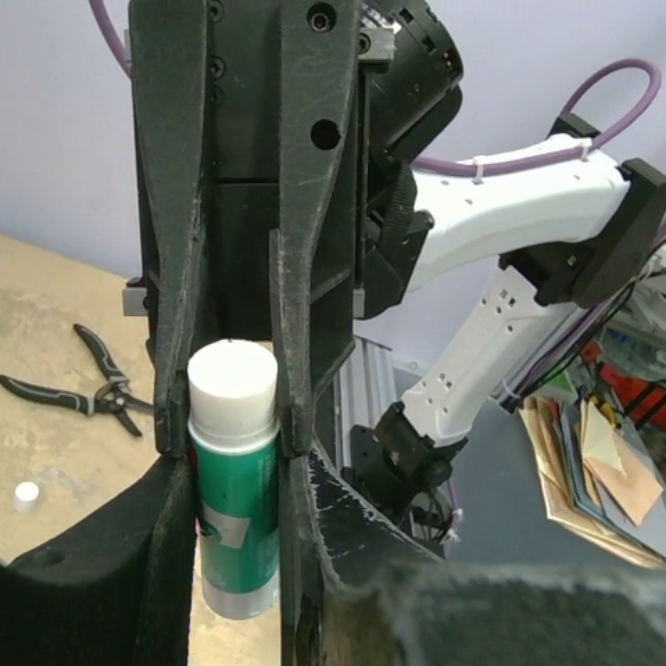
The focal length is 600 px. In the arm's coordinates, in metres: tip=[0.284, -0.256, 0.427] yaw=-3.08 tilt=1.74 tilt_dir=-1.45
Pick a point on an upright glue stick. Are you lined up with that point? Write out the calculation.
Upright glue stick: at (237, 541)
Spot straight below the gripper: (250, 436)
Offset right in the image ≈ -0.003 m
Offset up in the image ≈ -0.033 m
Image right, in the arm's axes = (cos(yaw), sin(yaw)) = (cos(-3.08), sin(-3.08)) = (-0.998, -0.062)
Image up, in the arm's axes = (-sin(yaw), cos(yaw)) = (0.062, -0.998)
Move = offset right · image right + offset up · image up = -0.003 · (-0.998, -0.062) + (-0.033) · (0.062, -0.998) = (0.001, 0.033) m
Target = tip + move = (0.284, -0.256) + (0.001, 0.033) = (0.285, -0.223) m
Distance to move = √(0.001² + 0.033²) = 0.033 m
Lined up (within 0.02 m)? 0.033 ≥ 0.02, so no
